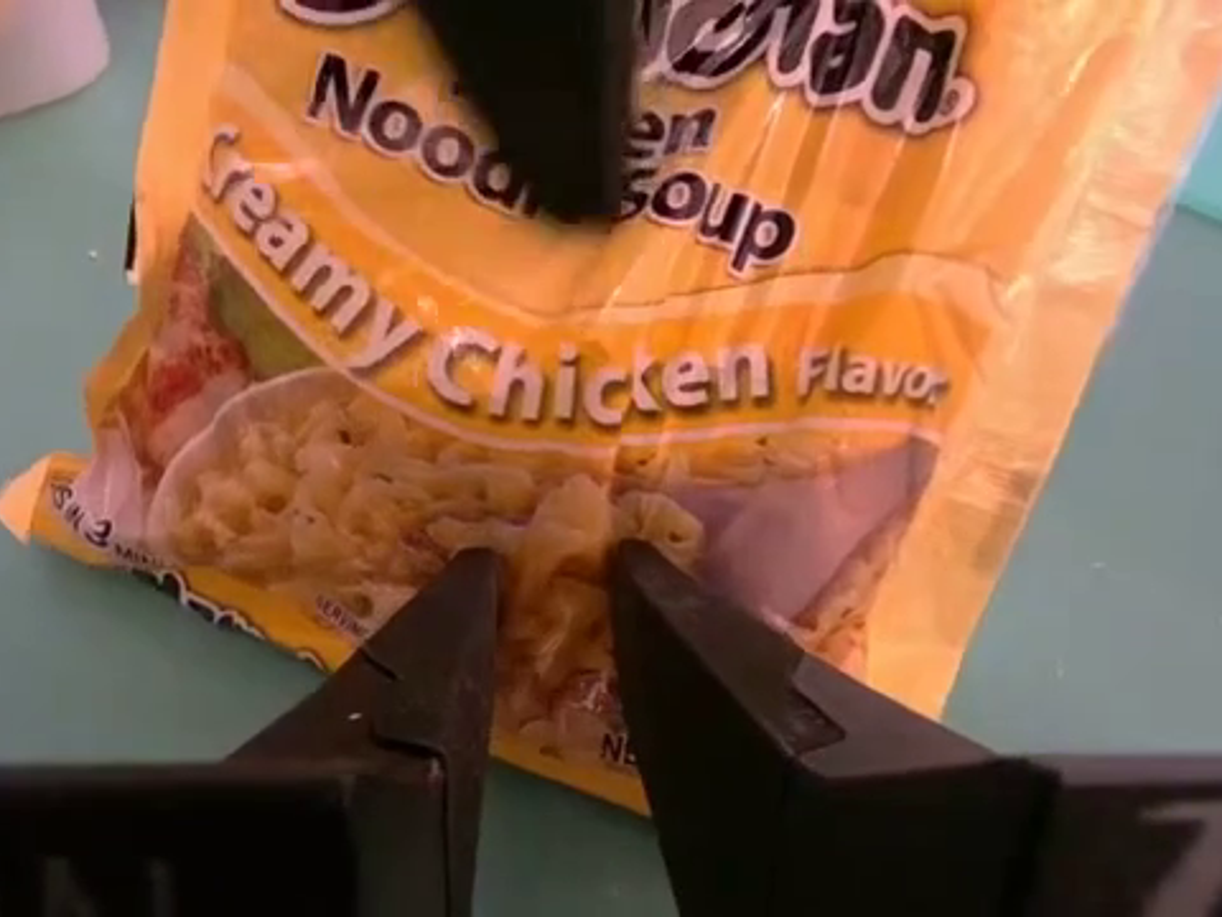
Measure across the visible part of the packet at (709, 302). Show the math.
Real span ~ 12.6 cm
Opposite edges: (162, 52), (1051, 458)
Apparent span = sqrt((1051 - 162)**2 + (458 - 52)**2) = 977 px
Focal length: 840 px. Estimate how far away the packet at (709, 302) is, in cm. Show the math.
Distance = focal length * real span / apparent span = 840 * 12.6 / 977 = 10.8 cm
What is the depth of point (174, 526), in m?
0.119
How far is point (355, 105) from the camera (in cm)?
10.3
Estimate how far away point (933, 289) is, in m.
0.098
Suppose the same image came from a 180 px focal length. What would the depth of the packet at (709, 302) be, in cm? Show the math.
Distance = focal length * real span / apparent span = 180 * 12.6 / 977 = 2.3 cm
